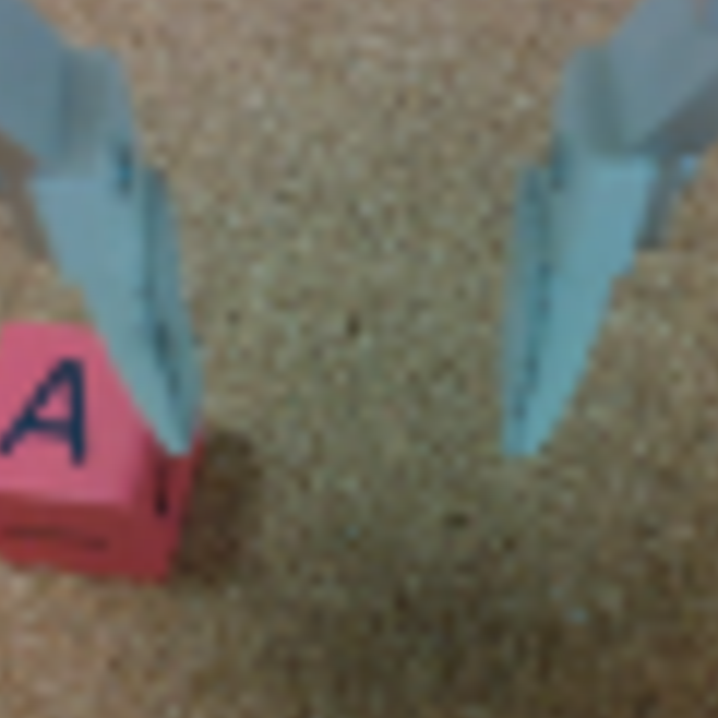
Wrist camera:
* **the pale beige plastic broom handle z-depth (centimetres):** no pale beige plastic broom handle visible
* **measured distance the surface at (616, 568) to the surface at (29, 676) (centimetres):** 11.0
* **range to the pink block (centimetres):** 21.9
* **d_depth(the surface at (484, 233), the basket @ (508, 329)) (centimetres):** not found
